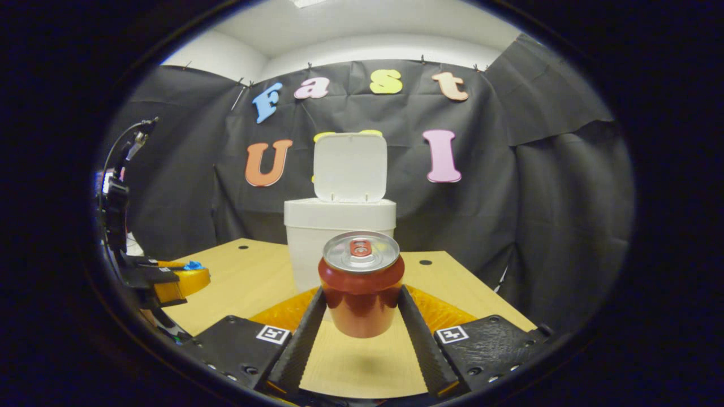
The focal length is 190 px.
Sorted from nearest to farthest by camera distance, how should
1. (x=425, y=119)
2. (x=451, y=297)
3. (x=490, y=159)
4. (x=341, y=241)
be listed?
(x=341, y=241), (x=451, y=297), (x=490, y=159), (x=425, y=119)

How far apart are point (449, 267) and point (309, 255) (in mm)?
562

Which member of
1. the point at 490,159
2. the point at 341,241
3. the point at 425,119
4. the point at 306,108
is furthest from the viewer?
the point at 306,108

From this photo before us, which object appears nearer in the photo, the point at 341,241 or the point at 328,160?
the point at 341,241

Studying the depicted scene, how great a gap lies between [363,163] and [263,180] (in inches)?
28.64

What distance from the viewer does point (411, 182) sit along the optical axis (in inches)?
32.06

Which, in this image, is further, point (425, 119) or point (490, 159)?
point (425, 119)

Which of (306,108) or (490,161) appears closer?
(490,161)

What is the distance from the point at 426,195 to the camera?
80.0 centimetres

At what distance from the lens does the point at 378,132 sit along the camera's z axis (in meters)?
0.841

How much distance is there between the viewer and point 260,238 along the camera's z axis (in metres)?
0.923

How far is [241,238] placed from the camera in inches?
37.10

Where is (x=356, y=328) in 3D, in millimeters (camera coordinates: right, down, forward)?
(-6, 108, 115)

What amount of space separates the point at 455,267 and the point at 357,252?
0.656 metres

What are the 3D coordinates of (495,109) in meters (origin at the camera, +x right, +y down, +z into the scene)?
(0.753, -0.653, 0.661)

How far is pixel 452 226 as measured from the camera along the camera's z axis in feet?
2.620

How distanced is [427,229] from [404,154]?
1.386 ft

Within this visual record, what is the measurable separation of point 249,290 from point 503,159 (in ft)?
4.055

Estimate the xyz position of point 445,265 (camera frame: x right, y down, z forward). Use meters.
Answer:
(0.324, 0.255, 0.636)

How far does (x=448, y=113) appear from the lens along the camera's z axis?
2.477ft

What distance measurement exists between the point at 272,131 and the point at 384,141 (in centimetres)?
84.4

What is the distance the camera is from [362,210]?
0.282 metres

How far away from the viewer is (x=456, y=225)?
0.794m
